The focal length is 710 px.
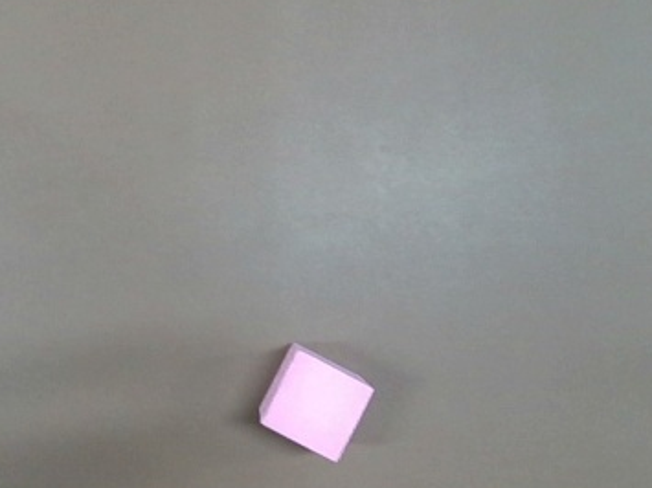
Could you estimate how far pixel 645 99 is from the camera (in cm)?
60.2

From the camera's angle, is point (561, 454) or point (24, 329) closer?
point (24, 329)

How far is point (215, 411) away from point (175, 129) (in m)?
0.229

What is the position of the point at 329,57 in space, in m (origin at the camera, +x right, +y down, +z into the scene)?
(0.001, -0.148, 0.576)

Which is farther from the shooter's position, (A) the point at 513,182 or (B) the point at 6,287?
(A) the point at 513,182

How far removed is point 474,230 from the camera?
58.6cm

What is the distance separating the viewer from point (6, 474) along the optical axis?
1.773ft

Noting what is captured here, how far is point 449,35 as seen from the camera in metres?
0.587

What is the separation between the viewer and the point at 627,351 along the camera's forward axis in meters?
0.597

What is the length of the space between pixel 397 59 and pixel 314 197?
128 mm

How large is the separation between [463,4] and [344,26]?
97 millimetres

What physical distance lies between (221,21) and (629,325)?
40.7cm

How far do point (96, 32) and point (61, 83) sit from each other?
50 mm

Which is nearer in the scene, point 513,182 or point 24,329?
point 24,329

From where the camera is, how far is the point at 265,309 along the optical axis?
0.566 metres

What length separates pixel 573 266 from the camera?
59.4cm

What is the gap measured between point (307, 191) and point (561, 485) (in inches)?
12.30

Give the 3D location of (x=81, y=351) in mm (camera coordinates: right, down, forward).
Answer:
(-196, 86, 549)

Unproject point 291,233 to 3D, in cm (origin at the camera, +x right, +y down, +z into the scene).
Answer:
(-2.9, -0.8, 57.0)

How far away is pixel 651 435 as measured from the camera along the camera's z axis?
597mm

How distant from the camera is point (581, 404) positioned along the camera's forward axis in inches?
23.31
